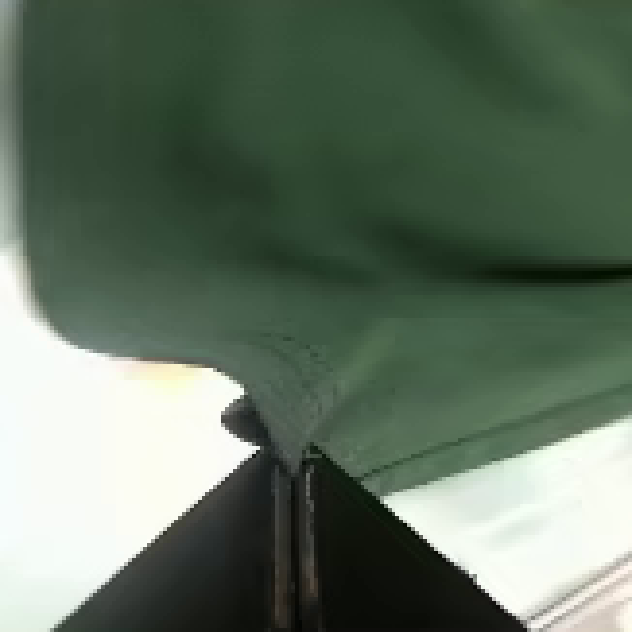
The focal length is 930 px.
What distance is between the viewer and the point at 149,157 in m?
0.216

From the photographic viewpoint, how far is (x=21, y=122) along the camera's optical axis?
19.4 cm

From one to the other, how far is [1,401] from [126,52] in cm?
8.6

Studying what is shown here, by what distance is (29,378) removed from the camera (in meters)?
0.221

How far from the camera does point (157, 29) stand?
20.0cm

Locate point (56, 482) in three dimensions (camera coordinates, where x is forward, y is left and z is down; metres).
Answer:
(0.238, 0.067, 0.043)

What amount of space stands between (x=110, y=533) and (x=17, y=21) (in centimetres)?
13.9

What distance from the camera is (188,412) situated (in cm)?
25.9

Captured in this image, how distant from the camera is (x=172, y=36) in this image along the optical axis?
204 millimetres

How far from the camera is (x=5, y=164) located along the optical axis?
19.6cm

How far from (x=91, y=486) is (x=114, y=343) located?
0.042 metres

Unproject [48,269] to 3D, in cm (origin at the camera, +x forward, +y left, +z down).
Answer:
(21.4, 6.2, -1.1)

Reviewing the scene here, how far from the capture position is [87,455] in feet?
0.793

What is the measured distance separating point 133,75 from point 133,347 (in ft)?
0.230

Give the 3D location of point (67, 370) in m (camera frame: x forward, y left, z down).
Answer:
(0.228, 0.061, 0.013)

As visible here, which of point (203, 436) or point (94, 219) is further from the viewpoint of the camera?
point (203, 436)

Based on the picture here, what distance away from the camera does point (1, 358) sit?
215mm

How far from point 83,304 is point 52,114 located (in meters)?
0.048

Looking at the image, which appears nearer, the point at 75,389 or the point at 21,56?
the point at 21,56
